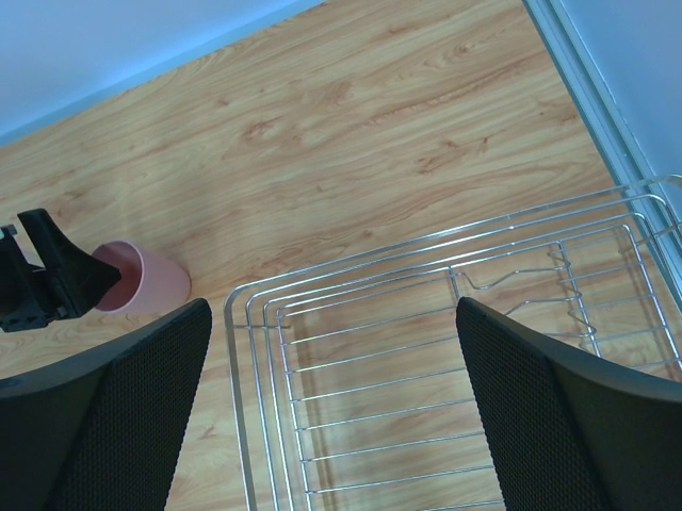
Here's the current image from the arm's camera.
the spot at (211, 411) depth (from camera): 476 mm.
the spot at (521, 408) depth (from camera): 98 mm.
the spot at (268, 201) depth (from camera): 516 mm.
the spot at (382, 393) depth (from camera): 437 mm.
